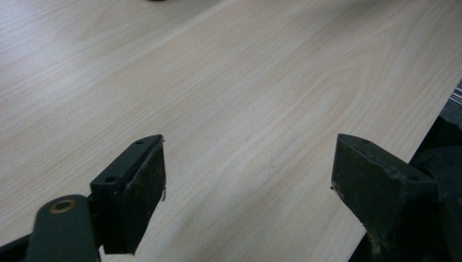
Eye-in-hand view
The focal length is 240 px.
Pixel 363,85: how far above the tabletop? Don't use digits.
Zero centimetres.
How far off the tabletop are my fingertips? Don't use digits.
Three centimetres.
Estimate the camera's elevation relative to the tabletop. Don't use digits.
Thirteen centimetres.
